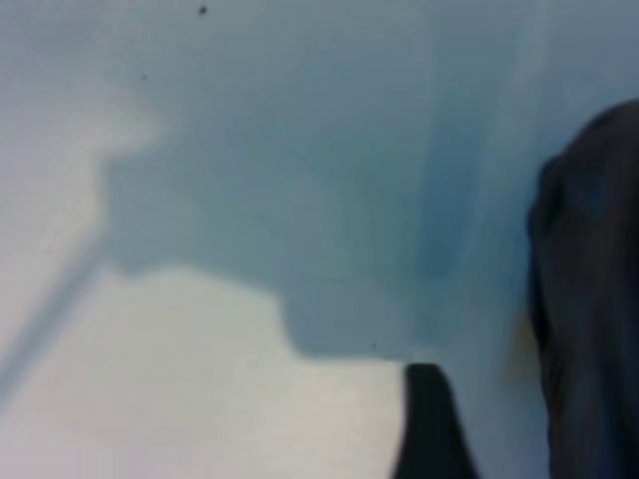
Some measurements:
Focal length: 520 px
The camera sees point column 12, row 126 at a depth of 0.113 meters.
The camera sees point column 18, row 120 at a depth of 0.112 meters.
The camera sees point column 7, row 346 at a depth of 0.119 meters.
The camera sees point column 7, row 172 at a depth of 0.114 meters.
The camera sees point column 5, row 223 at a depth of 0.115 meters.
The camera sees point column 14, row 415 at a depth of 0.122 meters.
